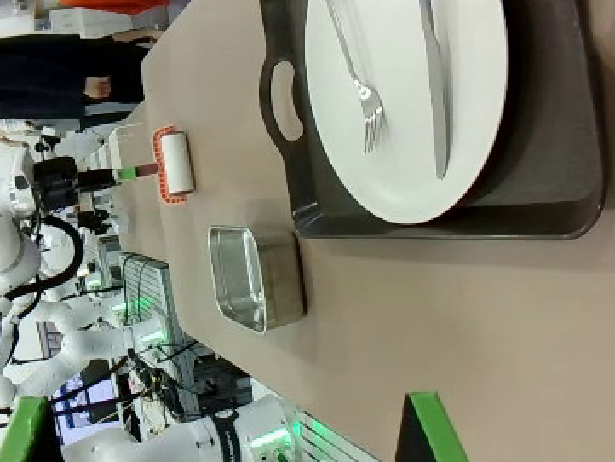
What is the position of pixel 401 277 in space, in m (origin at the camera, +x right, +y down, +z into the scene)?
(0.083, 0.040, 0.542)

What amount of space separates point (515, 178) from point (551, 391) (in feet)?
0.48

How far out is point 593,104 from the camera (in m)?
0.32

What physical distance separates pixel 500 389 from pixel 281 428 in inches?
32.02

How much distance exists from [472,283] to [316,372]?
31.9cm

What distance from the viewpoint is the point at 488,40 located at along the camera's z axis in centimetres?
37.2

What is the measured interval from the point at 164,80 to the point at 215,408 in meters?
1.49

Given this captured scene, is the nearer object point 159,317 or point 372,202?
point 372,202

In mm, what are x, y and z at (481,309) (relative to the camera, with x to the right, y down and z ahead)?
(132, 58, 452)

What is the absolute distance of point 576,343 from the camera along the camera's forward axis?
370 mm

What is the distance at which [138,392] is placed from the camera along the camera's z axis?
275.6cm

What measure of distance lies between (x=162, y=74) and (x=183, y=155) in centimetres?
20.4

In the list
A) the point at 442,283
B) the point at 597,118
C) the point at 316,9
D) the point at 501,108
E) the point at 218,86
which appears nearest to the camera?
the point at 597,118

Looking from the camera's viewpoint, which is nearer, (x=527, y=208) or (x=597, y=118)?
(x=597, y=118)

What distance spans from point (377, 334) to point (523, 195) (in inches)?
9.62

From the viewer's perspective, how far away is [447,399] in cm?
50.2

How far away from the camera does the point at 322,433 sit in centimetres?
107.8

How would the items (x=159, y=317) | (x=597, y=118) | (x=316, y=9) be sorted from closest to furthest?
1. (x=597, y=118)
2. (x=316, y=9)
3. (x=159, y=317)

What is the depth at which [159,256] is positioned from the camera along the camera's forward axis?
233.9 cm

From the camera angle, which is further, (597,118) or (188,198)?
(188,198)

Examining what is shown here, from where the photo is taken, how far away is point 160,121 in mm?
1195

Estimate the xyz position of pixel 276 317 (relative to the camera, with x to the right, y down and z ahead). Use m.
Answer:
(-0.034, 0.098, 0.695)

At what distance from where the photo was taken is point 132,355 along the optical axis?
7.315ft
